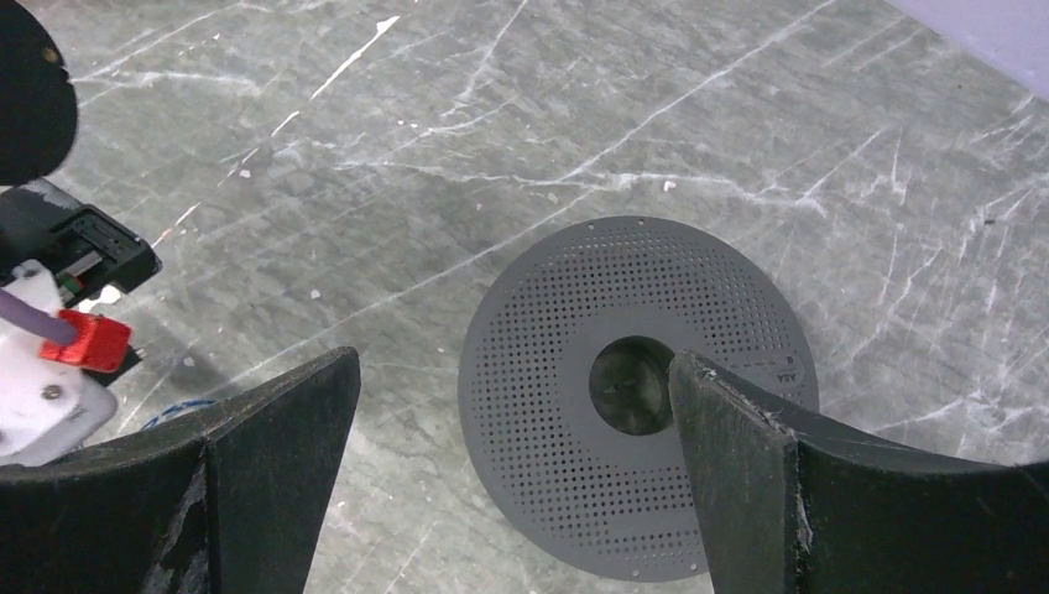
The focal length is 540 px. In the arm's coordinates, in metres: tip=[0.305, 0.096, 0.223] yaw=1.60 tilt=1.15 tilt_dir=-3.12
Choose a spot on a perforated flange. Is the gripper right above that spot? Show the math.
Perforated flange: pixel (627, 279)
Where the gripper would land: (525, 405)
Gap right in the picture ≈ 0.059 m
Gap up in the picture ≈ 0.071 m
Picture right, in the arm's axes = (cos(yaw), sin(yaw)) = (cos(1.60), sin(1.60)) = (-0.029, 1.000)
Picture up, in the arm's axes = (-sin(yaw), cos(yaw)) = (-1.000, -0.029)
Move = gap right × picture right + gap up × picture up = 0.059 × (-0.029, 1.000) + 0.071 × (-1.000, -0.029) = (-0.073, 0.057) m
Goal = tip + move = (0.305, 0.096) + (-0.073, 0.057) = (0.232, 0.153) m
Length of the move = √((-0.073)² + 0.057²) = 0.093 m
Lined up (within 0.02 m)? 0.093 ≥ 0.02, so no
